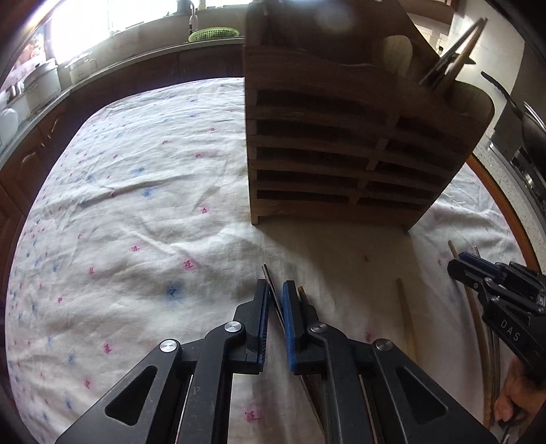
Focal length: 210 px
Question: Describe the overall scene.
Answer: A dark brown slatted holder stands on a pale, speckled surface with dark edges, and several thin sticks lie in front of it. Black gripper jaws reach in from the bottom, and a similar black device with part of a hand is at the right edge. Some white items and a small green object can be seen in the background.

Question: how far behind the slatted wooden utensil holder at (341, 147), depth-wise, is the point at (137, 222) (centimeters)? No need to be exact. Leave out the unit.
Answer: 5

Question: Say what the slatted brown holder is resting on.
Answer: The slatted brown holder is on the pale, speckled tabletop.

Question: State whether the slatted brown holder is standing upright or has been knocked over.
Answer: The slatted brown holder is standing upright.

